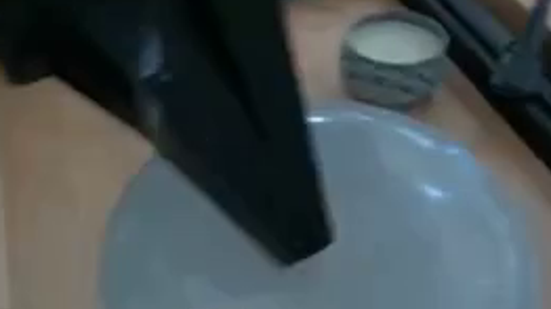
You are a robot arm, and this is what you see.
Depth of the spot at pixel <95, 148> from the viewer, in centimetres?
40.9

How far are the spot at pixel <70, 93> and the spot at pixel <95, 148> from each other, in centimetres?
5.9

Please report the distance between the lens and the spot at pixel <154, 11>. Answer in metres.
0.129

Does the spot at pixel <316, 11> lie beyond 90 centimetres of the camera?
No

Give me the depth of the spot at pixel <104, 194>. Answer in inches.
15.0

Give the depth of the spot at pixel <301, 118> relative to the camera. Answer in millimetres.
135

